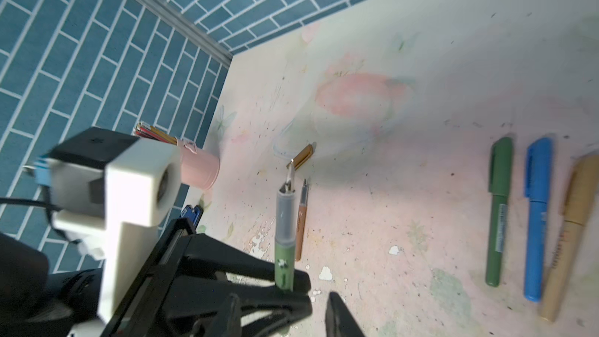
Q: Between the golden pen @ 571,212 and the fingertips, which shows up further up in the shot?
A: the golden pen @ 571,212
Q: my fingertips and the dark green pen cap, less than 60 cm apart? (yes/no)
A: yes
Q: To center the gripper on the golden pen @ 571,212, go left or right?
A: right
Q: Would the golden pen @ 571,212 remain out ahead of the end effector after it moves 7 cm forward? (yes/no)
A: yes
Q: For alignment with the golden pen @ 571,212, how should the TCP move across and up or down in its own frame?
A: right 25.3 cm; down 4.6 cm
